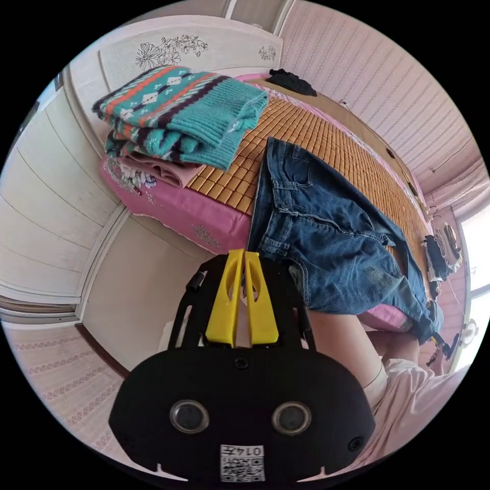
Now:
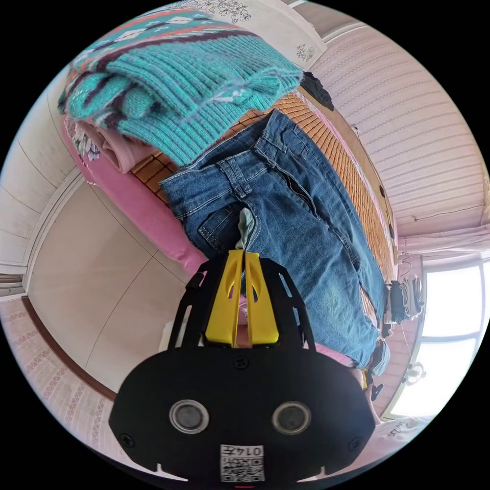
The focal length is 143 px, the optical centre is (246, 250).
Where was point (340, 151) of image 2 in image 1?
[332, 130]
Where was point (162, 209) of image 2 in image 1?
[213, 202]
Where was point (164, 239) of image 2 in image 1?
[218, 222]
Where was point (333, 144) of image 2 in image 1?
[324, 127]
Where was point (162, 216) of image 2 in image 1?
[214, 207]
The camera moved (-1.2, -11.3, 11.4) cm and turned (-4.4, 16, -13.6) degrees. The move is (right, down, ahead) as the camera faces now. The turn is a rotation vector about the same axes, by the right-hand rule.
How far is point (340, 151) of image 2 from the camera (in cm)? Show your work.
Same point in image 1: (332, 130)
Lens distortion: too large to triangulate
Depth by eye ≈ 60.4 cm
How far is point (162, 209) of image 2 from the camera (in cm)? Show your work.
Same point in image 1: (213, 202)
Lens distortion: too large to triangulate
Depth by eye ≈ 20.1 cm
